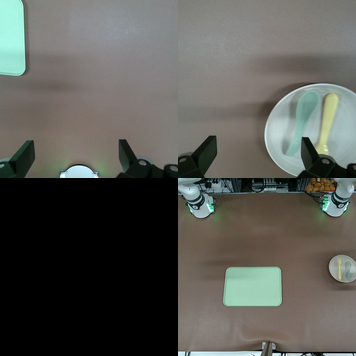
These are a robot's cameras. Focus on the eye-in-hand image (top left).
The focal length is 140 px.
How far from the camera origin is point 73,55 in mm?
520

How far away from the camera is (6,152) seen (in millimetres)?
653

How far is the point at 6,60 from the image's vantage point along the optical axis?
51.6cm

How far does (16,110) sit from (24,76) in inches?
6.03

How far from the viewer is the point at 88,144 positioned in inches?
25.46

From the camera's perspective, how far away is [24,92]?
0.56 m

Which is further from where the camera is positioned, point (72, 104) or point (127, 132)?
point (127, 132)

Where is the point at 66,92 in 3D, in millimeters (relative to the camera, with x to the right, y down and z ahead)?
(-87, 14, 565)

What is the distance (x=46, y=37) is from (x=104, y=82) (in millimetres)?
269

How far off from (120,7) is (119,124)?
44.5 cm

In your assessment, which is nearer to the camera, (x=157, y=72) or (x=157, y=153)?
(x=157, y=72)

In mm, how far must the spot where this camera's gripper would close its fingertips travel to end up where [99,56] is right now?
405

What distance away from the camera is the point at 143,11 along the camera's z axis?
0.48 meters

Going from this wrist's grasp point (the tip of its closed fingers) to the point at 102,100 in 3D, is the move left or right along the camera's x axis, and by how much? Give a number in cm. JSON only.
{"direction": "right", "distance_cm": 6.7}

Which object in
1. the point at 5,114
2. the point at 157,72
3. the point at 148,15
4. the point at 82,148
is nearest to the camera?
the point at 148,15

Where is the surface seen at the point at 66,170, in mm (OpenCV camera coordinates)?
(-109, 396, 690)

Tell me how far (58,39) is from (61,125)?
0.35 metres

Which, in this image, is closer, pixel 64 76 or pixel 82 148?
pixel 64 76

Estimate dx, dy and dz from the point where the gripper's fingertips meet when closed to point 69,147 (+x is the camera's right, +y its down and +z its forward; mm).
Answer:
(-77, 206, 487)

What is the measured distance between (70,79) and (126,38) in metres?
0.25

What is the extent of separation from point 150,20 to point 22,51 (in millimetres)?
456

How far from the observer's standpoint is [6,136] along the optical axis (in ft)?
2.05

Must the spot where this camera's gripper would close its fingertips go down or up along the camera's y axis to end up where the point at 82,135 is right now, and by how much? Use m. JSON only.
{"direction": "down", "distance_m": 0.145}

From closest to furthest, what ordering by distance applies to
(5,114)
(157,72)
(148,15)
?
(148,15) → (157,72) → (5,114)

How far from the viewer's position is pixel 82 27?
19.31 inches

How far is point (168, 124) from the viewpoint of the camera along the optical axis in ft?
2.04

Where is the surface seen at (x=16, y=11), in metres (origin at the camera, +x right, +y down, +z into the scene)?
(-0.241, -0.257, 0.466)
